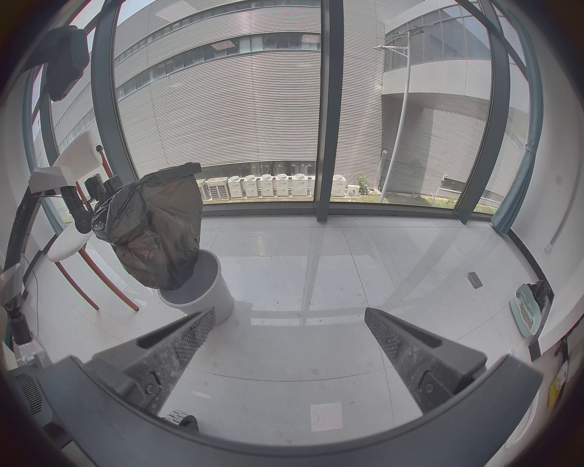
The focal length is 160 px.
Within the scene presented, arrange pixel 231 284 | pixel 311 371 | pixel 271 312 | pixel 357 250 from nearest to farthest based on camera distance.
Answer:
pixel 311 371, pixel 271 312, pixel 231 284, pixel 357 250

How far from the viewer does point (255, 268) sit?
2.476ft

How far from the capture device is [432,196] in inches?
40.73

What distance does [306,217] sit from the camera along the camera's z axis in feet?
3.50

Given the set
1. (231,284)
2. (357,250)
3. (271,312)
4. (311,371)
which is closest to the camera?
(311,371)

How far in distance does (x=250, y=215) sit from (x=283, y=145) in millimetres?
517

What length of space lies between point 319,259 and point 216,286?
0.51m

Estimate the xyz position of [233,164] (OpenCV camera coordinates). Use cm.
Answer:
(-37.2, -44.7, 93.5)

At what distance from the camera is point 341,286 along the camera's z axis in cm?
67.4

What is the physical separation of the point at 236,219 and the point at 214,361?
836mm

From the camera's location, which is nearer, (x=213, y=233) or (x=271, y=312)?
(x=271, y=312)

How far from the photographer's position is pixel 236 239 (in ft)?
2.99

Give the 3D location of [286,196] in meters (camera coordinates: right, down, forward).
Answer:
(-0.033, -0.265, 1.105)

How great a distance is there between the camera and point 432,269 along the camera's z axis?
70.3 centimetres

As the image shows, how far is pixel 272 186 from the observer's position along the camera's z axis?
105.1 cm

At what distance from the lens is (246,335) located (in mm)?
519

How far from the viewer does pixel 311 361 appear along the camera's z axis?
453mm

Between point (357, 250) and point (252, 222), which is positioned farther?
point (252, 222)

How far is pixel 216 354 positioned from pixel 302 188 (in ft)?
3.38

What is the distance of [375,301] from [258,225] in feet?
2.57

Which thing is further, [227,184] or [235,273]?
[227,184]

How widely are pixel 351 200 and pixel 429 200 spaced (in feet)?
2.44

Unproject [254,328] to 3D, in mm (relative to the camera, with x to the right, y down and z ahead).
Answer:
(-142, 360, 541)
